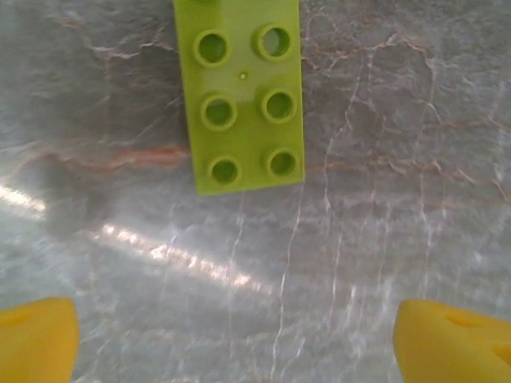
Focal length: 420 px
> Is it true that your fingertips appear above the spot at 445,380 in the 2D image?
yes
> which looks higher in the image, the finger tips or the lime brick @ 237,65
the lime brick @ 237,65
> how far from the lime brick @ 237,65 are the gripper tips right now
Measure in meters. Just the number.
0.061
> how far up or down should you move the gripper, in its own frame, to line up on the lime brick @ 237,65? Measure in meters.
up by 0.047
